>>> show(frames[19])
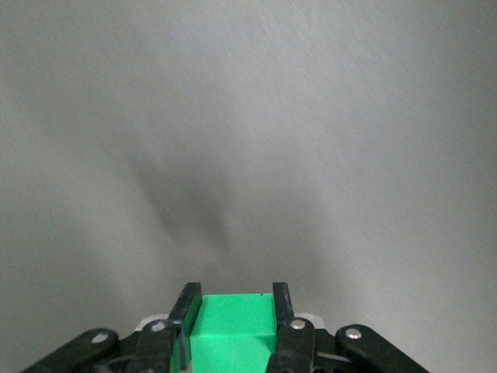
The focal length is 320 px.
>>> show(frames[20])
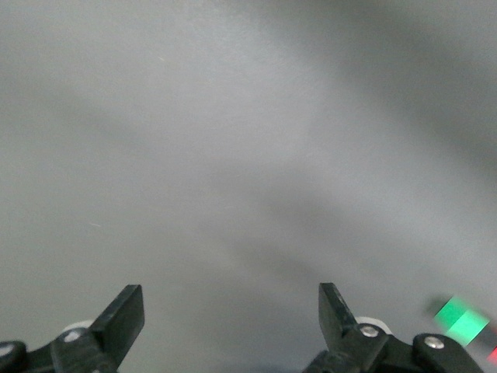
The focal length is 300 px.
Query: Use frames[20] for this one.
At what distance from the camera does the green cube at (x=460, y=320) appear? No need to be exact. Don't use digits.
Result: four hundred thirty-seven millimetres
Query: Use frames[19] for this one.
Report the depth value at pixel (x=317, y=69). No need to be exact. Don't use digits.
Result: one hundred ninety-nine millimetres
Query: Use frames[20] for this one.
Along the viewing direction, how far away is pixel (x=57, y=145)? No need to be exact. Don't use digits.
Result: four hundred thirty-two millimetres
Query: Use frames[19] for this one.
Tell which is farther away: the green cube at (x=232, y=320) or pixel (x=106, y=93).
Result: pixel (x=106, y=93)
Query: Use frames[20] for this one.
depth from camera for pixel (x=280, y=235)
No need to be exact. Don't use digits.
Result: four hundred thirty-eight millimetres
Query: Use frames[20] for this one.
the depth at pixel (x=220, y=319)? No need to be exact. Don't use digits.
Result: four hundred seventy-nine millimetres
